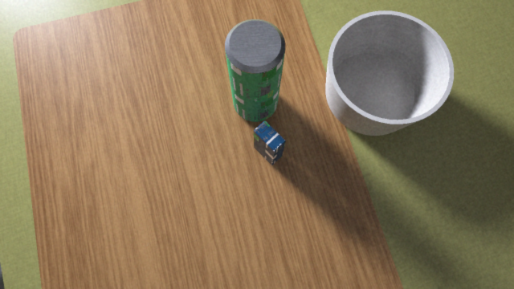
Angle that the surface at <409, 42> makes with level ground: 82 deg
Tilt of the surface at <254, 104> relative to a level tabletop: 90 deg
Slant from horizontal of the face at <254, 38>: 0 deg
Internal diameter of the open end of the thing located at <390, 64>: 12.0 cm
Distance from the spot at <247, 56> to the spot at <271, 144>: 9.4 cm
